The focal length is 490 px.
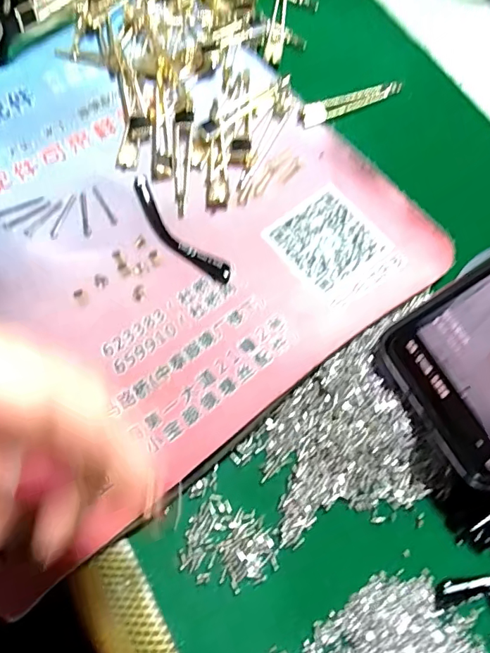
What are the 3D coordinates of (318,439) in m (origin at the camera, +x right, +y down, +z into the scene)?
(0.033, 0.051, 0.221)

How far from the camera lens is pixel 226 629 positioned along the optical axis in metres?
0.203

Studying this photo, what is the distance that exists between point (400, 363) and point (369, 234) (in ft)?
0.252

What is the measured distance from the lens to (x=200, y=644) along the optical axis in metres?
0.202

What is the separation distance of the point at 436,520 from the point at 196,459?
0.110m

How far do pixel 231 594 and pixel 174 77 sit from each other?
0.271 metres

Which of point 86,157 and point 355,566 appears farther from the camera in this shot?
point 86,157

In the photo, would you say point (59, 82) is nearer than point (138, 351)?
No

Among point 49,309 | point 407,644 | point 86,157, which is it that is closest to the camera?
point 407,644

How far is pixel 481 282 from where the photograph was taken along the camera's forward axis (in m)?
0.199

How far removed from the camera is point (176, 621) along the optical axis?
0.204 m

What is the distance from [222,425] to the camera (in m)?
0.216

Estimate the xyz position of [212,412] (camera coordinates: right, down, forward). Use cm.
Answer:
(-1.5, 3.9, 22.2)

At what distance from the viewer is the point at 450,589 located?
205mm

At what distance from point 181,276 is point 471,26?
0.249 meters

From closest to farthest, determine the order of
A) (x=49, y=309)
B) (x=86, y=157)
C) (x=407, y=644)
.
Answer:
(x=407, y=644)
(x=49, y=309)
(x=86, y=157)

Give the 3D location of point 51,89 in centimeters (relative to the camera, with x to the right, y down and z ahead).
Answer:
(-11.0, -13.4, 27.8)

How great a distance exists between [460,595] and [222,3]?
0.342 m

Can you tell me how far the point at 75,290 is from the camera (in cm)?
24.2

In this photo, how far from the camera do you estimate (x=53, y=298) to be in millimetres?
239

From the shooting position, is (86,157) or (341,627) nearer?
(341,627)

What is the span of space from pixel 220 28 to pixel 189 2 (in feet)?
0.091

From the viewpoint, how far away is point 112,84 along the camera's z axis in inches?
11.18
